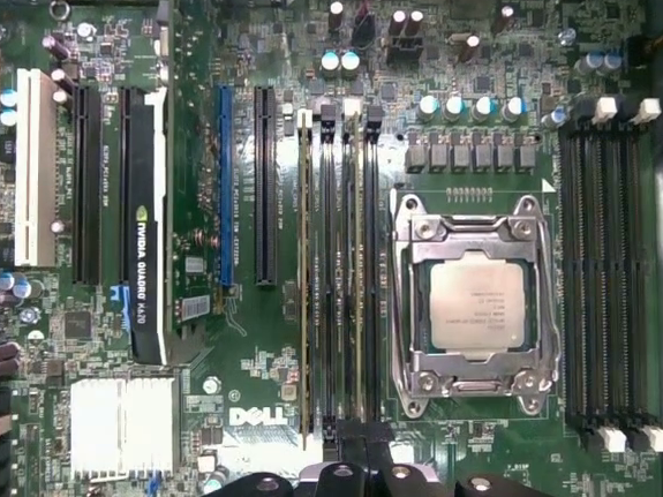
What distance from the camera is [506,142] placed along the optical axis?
0.22 metres

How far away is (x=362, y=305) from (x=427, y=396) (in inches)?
1.99

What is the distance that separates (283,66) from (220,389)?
15.3 centimetres

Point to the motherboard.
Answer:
(256, 375)

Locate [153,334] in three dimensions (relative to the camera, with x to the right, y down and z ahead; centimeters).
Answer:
(-5.5, 2.7, 14.1)

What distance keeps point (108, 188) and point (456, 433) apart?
0.20 meters

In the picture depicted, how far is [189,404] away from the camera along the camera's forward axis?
206 mm

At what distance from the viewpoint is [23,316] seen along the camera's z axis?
0.20 metres

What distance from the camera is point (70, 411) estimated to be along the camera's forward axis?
8.05 inches

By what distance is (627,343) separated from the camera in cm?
21.2

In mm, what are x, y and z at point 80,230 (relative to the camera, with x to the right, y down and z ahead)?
(-112, -8, 203)

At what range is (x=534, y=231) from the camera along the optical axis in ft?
0.69

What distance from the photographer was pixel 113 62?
0.711 ft

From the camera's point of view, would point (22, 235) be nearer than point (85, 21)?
Yes

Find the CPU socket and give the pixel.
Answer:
(474, 299)

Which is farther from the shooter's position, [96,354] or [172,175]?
[96,354]

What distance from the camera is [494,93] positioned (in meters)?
0.22

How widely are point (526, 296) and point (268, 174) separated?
13.3 cm

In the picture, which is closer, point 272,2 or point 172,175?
point 172,175
